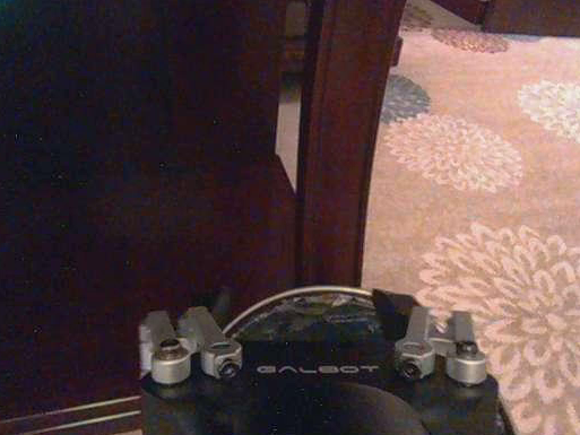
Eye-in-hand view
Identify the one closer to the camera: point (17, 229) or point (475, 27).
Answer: point (17, 229)
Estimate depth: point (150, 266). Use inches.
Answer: 24.5
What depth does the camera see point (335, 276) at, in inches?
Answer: 19.5
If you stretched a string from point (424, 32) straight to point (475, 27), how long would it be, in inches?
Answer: 10.0
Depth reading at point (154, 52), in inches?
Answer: 25.7
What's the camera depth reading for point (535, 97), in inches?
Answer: 51.9
